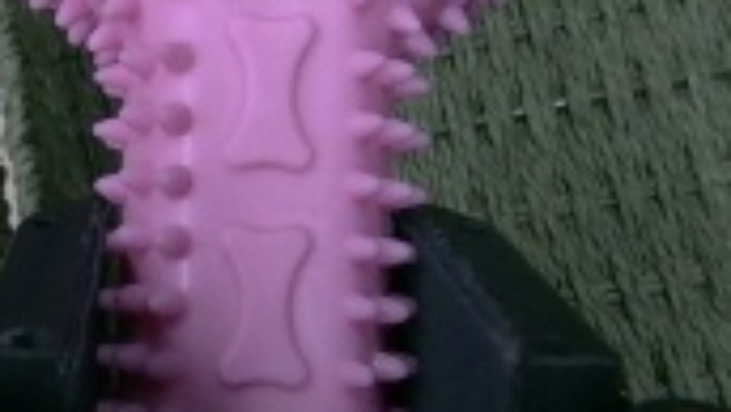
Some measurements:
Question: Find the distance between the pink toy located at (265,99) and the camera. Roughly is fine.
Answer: 8 cm.

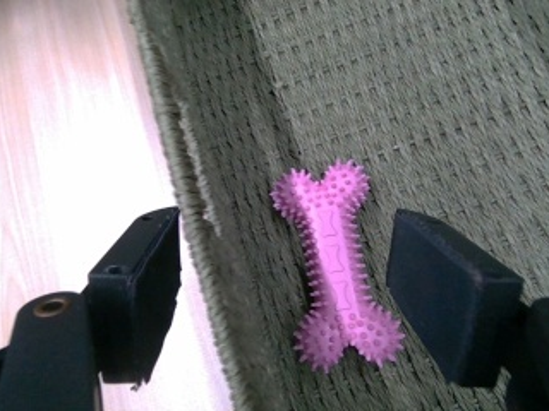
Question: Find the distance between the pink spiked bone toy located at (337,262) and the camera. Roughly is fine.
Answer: 21 cm.

